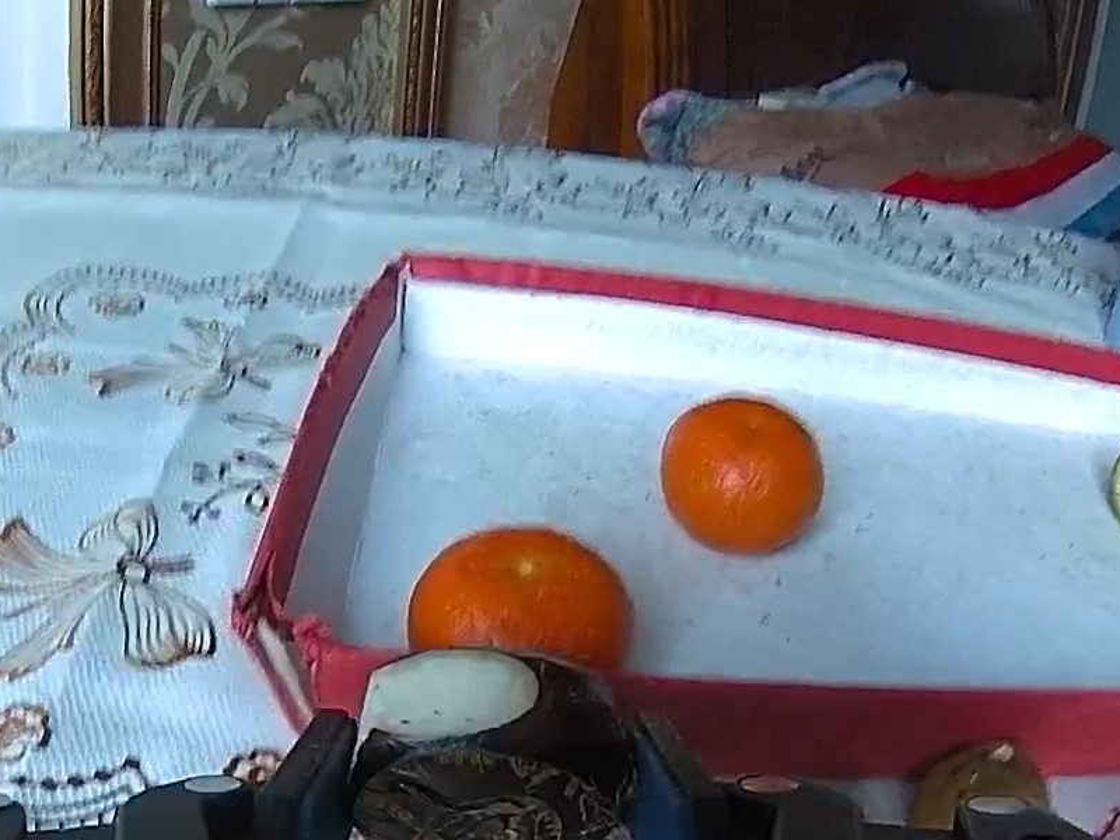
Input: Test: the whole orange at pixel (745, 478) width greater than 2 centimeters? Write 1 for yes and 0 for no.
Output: 1
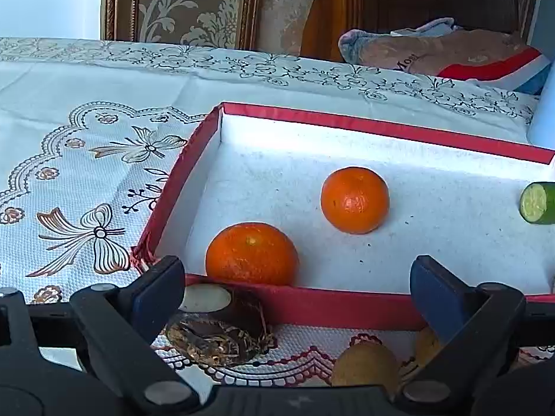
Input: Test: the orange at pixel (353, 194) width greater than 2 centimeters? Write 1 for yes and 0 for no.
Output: 1
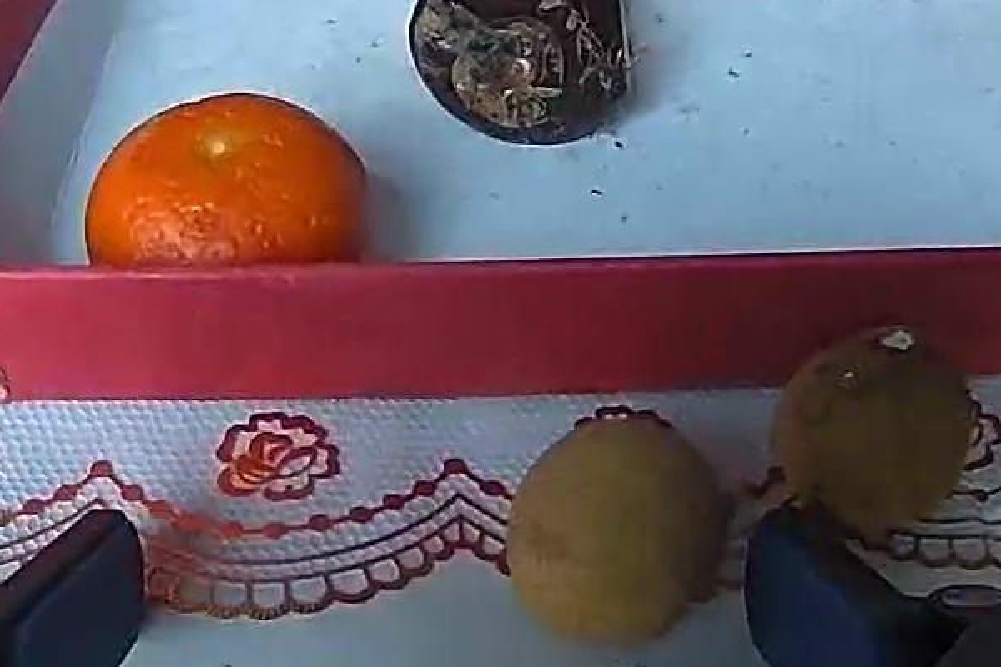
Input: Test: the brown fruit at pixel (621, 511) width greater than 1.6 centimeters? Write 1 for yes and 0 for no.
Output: 1
